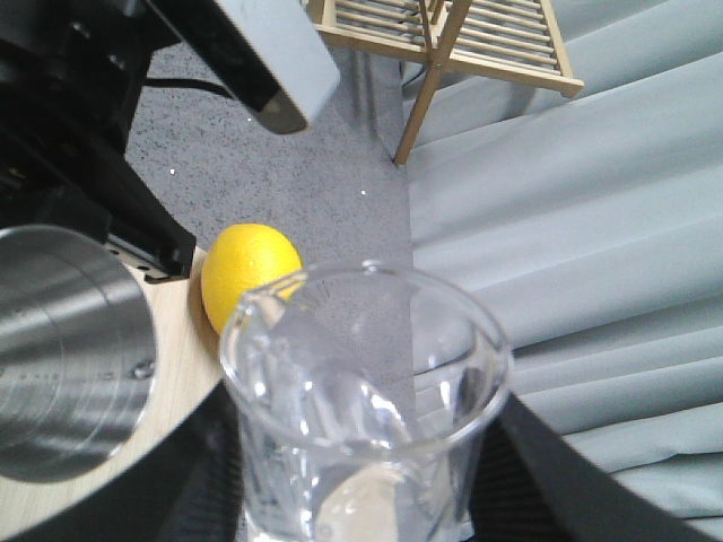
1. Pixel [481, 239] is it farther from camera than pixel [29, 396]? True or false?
True.
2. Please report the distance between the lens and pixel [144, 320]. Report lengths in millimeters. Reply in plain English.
The distance from the camera to pixel [144, 320] is 132mm.
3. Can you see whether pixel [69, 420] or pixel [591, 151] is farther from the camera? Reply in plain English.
As for pixel [69, 420] and pixel [591, 151], the farther away is pixel [591, 151].
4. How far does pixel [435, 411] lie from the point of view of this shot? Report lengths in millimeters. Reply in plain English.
Pixel [435, 411] sits 115mm from the camera.
